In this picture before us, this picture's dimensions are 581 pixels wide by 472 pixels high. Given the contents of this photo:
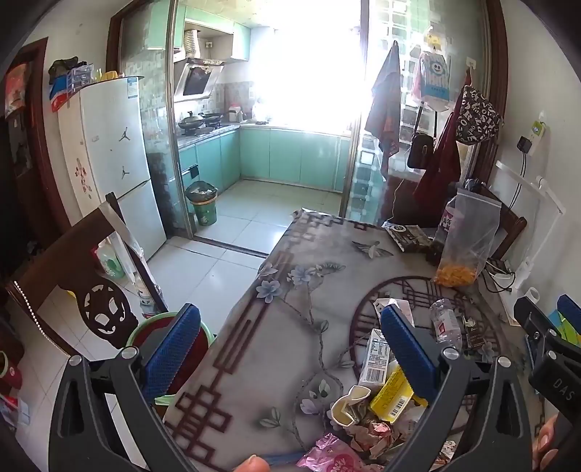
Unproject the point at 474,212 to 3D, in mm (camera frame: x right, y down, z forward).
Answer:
(477, -84, 432)

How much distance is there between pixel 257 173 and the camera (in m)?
2.843

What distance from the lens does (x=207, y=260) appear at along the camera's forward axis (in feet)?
5.403

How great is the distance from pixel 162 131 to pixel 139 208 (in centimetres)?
60.9

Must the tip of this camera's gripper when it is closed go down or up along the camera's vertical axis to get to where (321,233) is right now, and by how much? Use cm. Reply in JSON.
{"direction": "up", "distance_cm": 7.0}

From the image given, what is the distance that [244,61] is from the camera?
2.299 metres

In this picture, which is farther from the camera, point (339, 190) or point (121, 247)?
point (339, 190)

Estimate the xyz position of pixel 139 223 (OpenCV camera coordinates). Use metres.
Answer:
(-1.169, -0.163, 1.426)

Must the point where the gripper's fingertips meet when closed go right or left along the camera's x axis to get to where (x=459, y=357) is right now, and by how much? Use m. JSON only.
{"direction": "right", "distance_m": 0.064}

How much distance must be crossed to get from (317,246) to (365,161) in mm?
714

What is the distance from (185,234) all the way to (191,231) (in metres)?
0.079

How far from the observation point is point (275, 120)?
2.693 meters

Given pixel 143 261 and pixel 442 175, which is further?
pixel 442 175

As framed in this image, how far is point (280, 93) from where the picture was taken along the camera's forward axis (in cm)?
253.0

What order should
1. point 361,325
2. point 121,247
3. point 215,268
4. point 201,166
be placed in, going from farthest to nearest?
point 201,166
point 215,268
point 121,247
point 361,325

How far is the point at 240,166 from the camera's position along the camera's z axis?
9.312ft

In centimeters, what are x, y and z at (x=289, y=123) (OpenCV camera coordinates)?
(-2.4, -151.7, 252.2)

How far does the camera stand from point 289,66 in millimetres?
2267

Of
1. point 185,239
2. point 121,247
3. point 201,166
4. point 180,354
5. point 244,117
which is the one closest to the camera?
point 180,354

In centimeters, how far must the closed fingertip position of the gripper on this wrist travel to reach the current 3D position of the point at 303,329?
32.2

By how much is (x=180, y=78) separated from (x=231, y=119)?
110.3 cm

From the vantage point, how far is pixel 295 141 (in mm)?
2426

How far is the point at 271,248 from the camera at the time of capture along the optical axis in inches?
70.34

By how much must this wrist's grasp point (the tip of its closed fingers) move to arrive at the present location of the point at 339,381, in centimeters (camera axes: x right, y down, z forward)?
(8.5, 20.5, 20.3)

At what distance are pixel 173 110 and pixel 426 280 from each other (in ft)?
5.754

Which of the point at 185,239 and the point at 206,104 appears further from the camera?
the point at 206,104

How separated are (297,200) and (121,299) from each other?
7.093 ft
